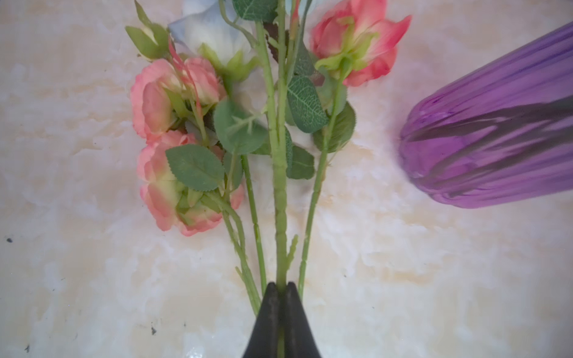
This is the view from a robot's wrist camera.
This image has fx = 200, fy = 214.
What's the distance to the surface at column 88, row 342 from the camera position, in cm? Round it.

16 centimeters

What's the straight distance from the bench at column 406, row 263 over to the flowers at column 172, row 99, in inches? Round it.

9 inches

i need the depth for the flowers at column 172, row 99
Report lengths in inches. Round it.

5 inches

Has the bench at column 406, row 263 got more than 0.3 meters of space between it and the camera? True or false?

false

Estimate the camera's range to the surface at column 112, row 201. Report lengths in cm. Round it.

18 centimeters

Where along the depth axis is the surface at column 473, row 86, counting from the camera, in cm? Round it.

14 centimeters

